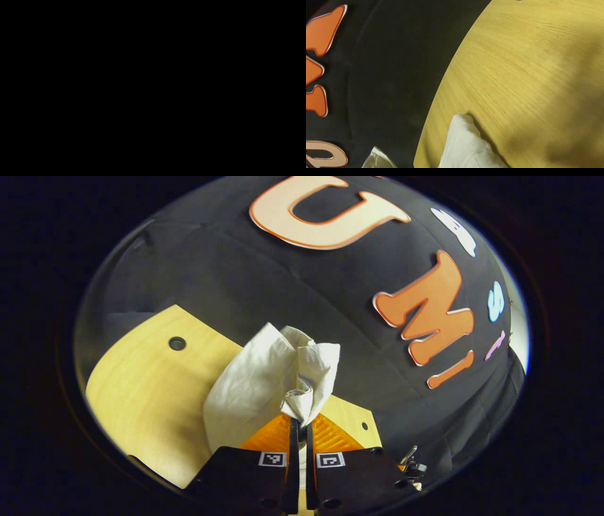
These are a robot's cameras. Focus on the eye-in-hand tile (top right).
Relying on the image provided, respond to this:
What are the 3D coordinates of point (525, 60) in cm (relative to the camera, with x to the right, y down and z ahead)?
(12.1, -5.4, 23.7)

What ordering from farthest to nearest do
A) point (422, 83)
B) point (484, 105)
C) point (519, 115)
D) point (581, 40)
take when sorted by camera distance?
point (422, 83) → point (484, 105) → point (519, 115) → point (581, 40)

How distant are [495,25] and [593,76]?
28.9 centimetres

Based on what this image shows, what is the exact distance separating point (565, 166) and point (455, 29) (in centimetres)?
48.6

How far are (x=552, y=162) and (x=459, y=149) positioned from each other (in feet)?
0.573

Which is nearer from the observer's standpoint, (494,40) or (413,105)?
(494,40)

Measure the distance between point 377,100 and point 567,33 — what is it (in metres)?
0.541

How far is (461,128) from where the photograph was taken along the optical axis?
0.910ft

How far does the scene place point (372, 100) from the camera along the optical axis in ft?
1.447

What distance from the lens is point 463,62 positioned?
0.443 metres

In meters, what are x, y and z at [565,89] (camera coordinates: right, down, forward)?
(0.147, 0.001, 0.156)

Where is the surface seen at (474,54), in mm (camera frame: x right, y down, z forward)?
(51, -94, 398)

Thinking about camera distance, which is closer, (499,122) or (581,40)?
(581,40)

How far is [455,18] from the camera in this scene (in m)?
0.427

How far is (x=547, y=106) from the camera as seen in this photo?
17.4 cm

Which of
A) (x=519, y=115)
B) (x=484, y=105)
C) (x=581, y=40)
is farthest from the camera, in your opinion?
(x=484, y=105)

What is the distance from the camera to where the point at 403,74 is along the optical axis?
45.5 cm

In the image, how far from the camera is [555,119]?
15.7 cm

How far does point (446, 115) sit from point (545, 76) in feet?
1.101

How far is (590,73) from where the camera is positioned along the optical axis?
0.421ft

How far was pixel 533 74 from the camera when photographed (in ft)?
0.693

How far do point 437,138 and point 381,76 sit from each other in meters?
0.303

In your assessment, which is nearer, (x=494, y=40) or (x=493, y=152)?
(x=493, y=152)
